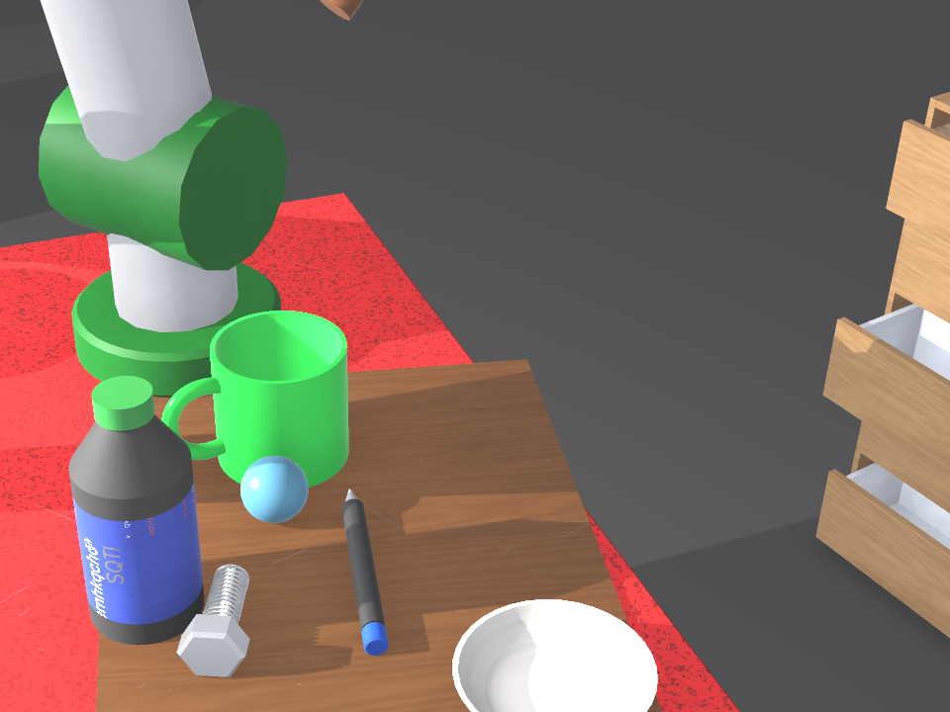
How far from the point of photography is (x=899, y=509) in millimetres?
2099

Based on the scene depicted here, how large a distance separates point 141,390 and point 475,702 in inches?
9.08

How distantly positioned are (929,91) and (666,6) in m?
0.765

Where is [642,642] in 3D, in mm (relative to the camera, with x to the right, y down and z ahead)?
(88, 150, 775)

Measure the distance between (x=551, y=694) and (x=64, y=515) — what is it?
0.320 meters

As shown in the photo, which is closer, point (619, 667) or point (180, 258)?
point (619, 667)

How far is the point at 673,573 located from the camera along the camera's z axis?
1988 millimetres

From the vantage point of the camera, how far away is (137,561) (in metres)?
0.761

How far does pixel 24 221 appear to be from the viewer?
276.6cm

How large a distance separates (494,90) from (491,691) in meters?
2.709

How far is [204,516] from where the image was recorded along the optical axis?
34.80 inches

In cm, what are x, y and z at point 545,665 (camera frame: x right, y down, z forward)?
(3.7, 16.4, 78.3)

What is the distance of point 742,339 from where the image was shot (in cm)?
249.2

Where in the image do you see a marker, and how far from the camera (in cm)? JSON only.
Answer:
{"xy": [364, 577], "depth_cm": 82.4}

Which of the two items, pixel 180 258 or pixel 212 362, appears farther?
pixel 180 258

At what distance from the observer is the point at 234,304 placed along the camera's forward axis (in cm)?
101.9

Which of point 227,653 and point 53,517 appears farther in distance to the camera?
point 53,517

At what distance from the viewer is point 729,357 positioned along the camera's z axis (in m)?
2.444

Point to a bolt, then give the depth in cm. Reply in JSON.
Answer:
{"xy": [218, 627], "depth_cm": 76.1}
